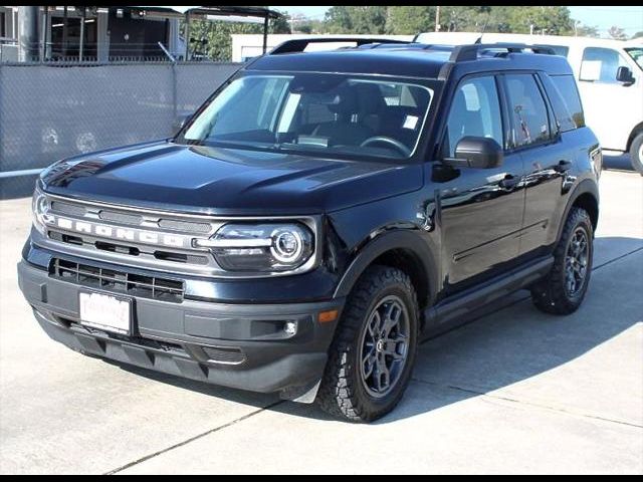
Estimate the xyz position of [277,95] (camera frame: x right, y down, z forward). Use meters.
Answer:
(-0.27, -0.90, 5.82)

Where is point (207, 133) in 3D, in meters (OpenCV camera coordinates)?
(-0.71, -0.67, 5.84)

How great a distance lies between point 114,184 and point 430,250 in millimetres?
1704

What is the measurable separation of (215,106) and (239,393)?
198cm

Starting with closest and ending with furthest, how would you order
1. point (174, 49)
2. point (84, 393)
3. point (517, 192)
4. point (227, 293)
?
1. point (227, 293)
2. point (84, 393)
3. point (517, 192)
4. point (174, 49)

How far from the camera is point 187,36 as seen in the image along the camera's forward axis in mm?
22875

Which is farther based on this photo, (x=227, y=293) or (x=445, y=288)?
(x=445, y=288)

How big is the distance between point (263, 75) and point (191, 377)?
7.72ft

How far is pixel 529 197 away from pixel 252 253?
8.57ft

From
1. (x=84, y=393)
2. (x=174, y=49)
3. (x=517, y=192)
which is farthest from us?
(x=174, y=49)

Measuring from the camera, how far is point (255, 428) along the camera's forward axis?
464 centimetres

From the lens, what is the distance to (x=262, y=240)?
422 cm

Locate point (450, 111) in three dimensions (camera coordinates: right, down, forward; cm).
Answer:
(75, -75, 546)

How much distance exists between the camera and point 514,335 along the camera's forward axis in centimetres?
653

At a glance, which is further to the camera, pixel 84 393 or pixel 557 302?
pixel 557 302

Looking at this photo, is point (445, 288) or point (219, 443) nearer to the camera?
point (219, 443)

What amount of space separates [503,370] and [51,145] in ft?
25.5

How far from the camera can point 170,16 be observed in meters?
23.9

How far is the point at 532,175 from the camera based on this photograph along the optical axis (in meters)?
6.21

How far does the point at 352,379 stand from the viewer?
4555 millimetres

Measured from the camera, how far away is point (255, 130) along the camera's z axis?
5.69m

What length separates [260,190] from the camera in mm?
4402

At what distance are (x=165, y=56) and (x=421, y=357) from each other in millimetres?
21574
